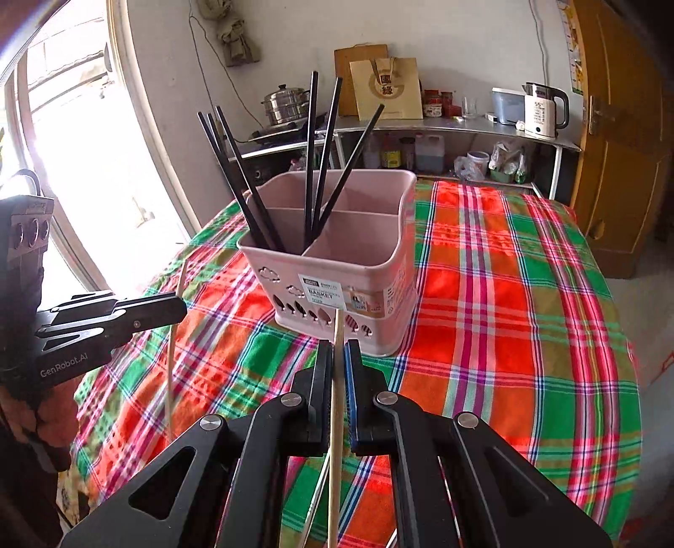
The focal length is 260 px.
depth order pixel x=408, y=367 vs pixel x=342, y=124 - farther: pixel x=342, y=124
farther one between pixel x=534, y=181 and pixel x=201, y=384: pixel x=534, y=181
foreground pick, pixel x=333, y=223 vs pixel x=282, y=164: pixel x=333, y=223
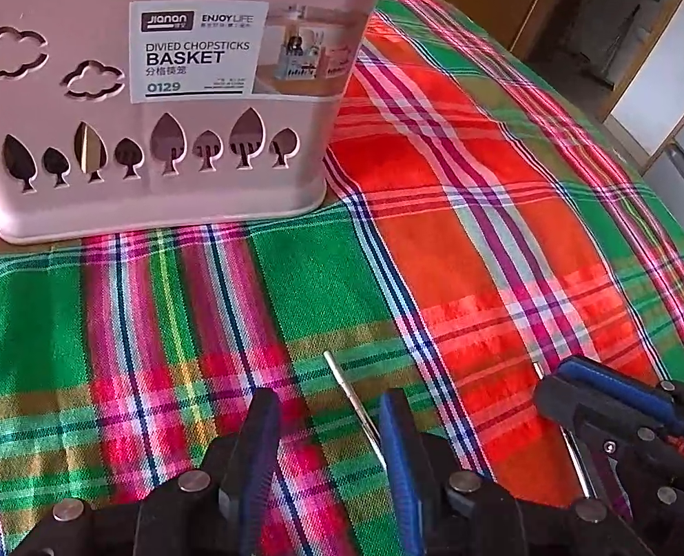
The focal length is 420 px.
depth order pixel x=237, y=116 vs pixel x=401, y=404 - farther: pixel x=237, y=116
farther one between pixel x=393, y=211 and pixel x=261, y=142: pixel x=393, y=211
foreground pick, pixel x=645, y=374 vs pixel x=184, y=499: pixel x=184, y=499
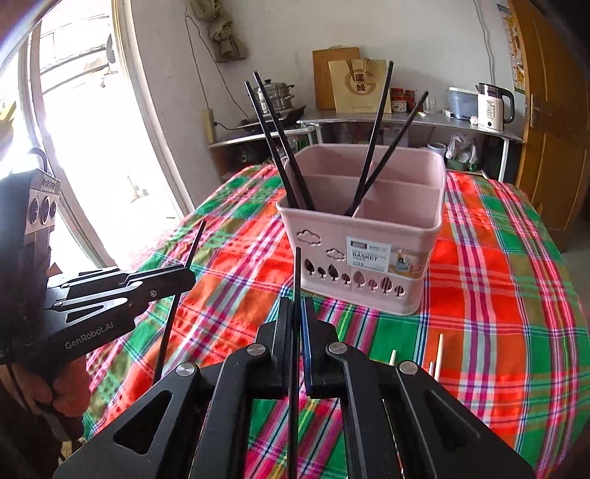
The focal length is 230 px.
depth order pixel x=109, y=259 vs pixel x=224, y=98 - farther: pixel x=224, y=98
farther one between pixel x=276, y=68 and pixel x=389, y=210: pixel x=276, y=68
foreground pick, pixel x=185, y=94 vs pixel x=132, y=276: pixel x=132, y=276
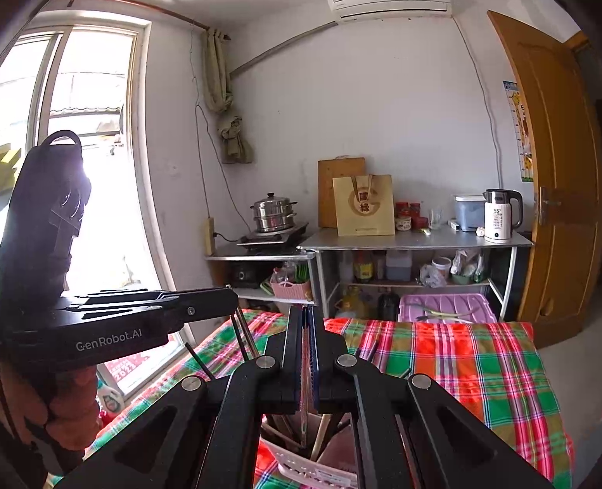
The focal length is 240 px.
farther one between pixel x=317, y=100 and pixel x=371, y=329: pixel x=317, y=100
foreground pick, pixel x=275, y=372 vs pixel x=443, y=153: pixel x=275, y=372
